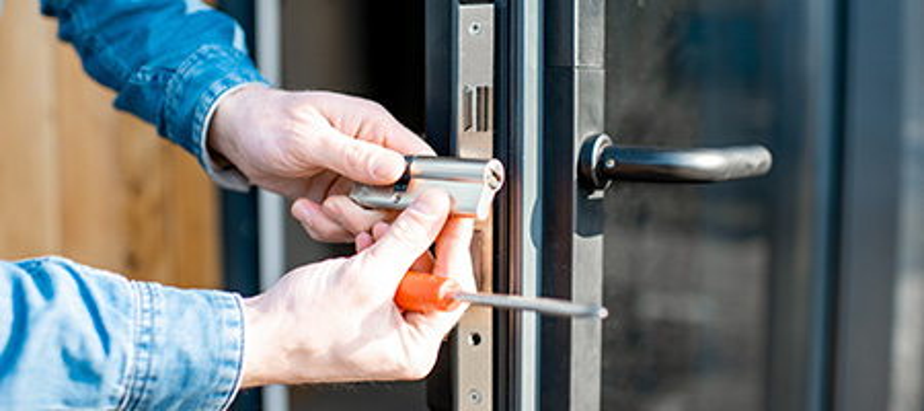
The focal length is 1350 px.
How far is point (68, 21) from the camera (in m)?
0.959
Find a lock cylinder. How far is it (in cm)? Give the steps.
Position in the image: (444, 177)
Endpoints: (350, 194), (502, 179)
Size in the image = √((502 - 350)² + (194 - 179)²) = 153 px
Physical size ≈ 7.5 cm
Distance from the camera = focal length · physical size / size in the image = 1350 · 7.5 / 153 = 66.2 cm
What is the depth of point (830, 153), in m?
0.795
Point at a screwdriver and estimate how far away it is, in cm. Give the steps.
Position in the image: (452, 296)
Endpoints: (399, 290), (608, 313)
Size in the image = √((608 - 399)² + (313 - 290)²) = 210 px
Physical size ≈ 10.3 cm
Distance from the camera = focal length · physical size / size in the image = 1350 · 10.3 / 210 = 66.2 cm
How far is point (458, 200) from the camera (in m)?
0.666
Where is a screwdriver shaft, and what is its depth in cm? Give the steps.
Position in the image: (534, 305)
Endpoints: (452, 294), (608, 313)
Size in the image = √((608 - 452)² + (313 - 294)²) = 157 px
Physical size ≈ 7.0 cm
Distance from the camera = focal length · physical size / size in the image = 1350 · 7.0 / 157 = 60.2 cm
